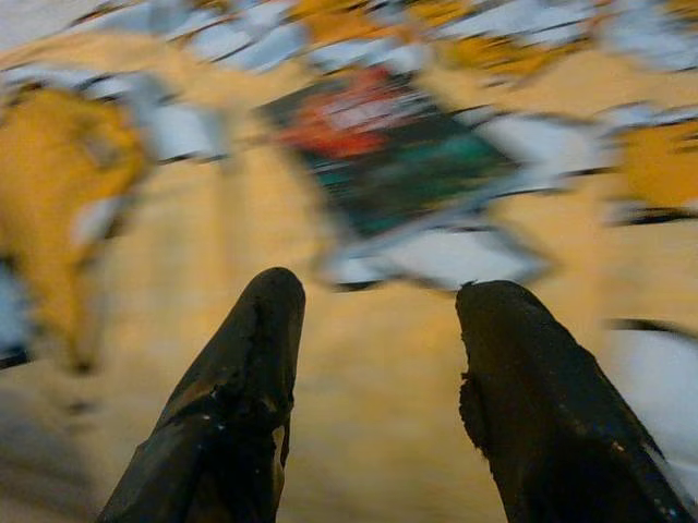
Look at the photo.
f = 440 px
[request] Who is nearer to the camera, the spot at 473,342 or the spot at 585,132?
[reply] the spot at 473,342
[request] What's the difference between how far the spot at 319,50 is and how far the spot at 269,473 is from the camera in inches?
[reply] approx. 16.8 inches
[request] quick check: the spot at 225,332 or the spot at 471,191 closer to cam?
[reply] the spot at 225,332
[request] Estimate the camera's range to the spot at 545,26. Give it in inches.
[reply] approx. 20.0 inches
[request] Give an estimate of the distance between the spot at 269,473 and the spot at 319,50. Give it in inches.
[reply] approx. 19.8 inches
